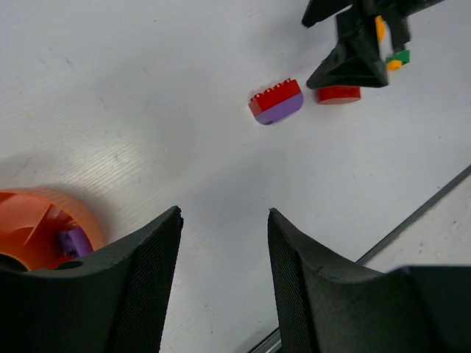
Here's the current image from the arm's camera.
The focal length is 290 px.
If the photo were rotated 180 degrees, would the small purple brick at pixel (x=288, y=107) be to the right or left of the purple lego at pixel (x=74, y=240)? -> left
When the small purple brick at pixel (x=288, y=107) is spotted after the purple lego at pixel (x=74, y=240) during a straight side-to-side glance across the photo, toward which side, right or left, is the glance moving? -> right
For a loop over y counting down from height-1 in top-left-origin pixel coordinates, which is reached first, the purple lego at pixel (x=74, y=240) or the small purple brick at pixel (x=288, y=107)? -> the purple lego
